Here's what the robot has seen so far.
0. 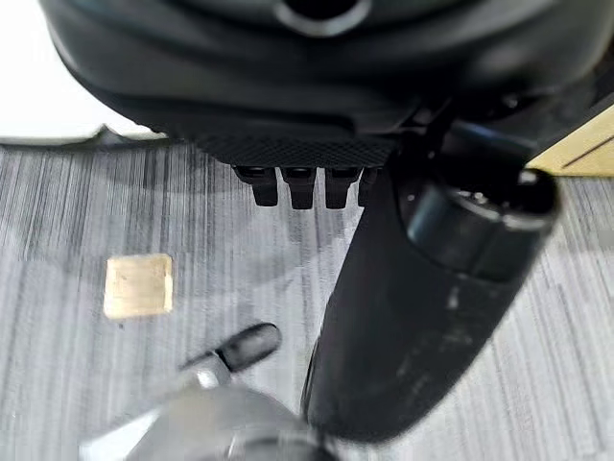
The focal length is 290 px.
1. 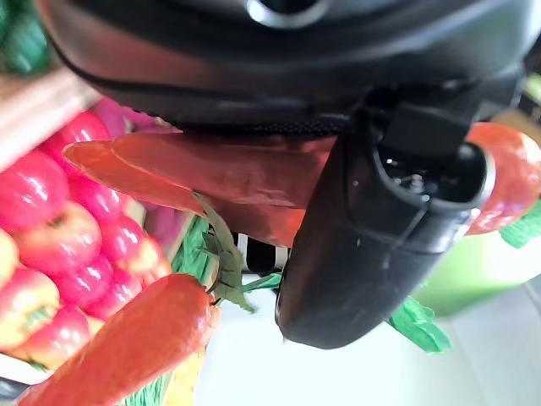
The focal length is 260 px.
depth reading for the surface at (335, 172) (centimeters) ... 6.4
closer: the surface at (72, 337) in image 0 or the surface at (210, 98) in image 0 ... surface at (210, 98) in image 0
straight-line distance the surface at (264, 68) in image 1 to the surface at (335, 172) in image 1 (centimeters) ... 2.9
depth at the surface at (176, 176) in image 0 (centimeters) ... 65.9
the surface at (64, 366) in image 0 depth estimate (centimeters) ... 54.6
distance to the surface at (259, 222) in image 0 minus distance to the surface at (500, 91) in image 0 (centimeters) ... 61.4
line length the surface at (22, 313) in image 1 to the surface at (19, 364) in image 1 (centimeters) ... 5.7
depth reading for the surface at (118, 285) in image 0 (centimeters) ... 59.0
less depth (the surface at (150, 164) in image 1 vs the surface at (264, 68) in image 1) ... surface at (264, 68) in image 1
